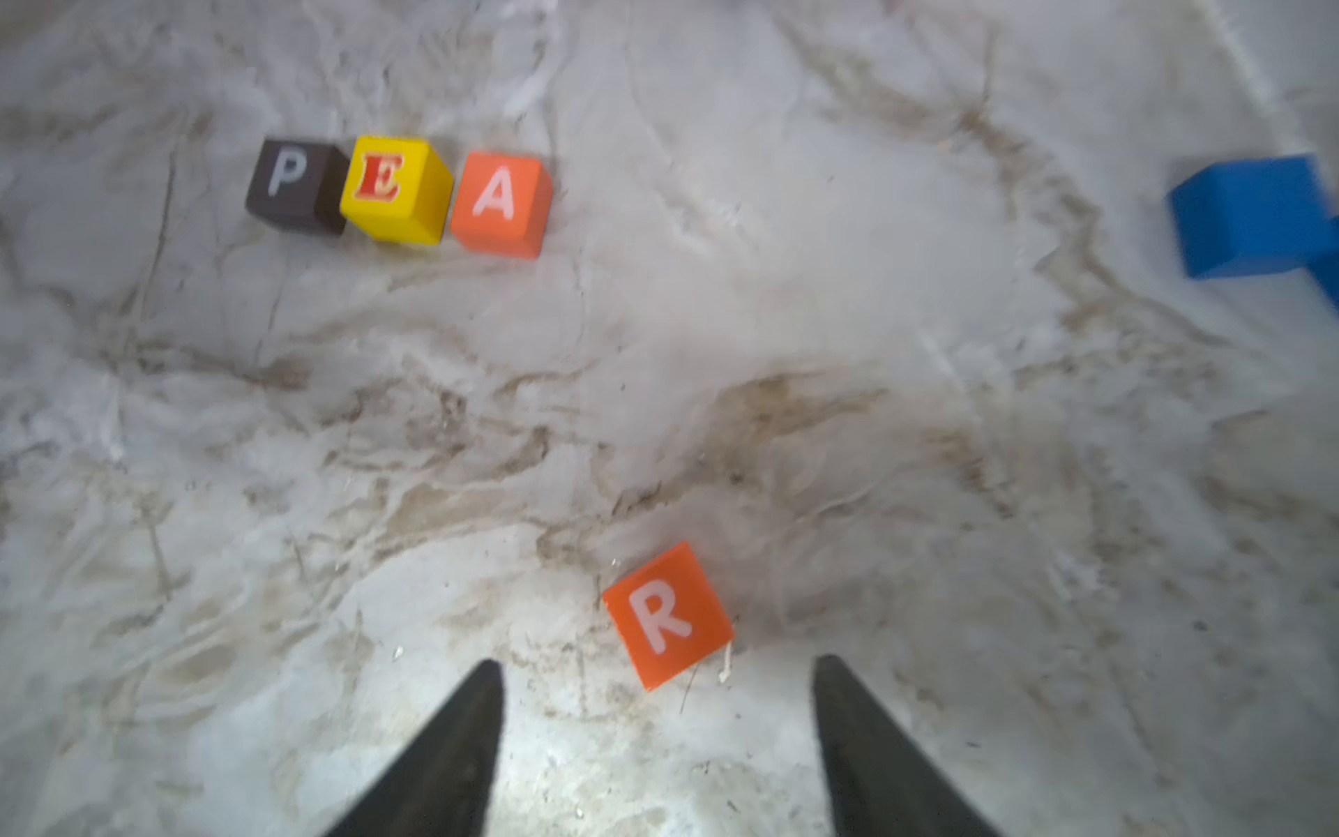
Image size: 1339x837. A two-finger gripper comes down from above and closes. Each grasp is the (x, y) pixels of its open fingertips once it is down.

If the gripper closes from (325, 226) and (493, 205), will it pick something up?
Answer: Yes

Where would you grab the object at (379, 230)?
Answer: [[396, 294], [437, 118]]

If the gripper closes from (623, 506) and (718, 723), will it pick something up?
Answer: Yes

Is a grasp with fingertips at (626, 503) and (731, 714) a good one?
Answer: Yes

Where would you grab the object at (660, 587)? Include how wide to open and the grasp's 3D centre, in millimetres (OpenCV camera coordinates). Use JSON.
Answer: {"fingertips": [[599, 652], [741, 563]], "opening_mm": 53, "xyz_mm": [3, 57, 151]}

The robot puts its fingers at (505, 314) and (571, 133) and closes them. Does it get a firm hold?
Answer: Yes

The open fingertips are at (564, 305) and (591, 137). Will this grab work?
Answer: No

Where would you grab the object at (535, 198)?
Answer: [[490, 317], [524, 120]]

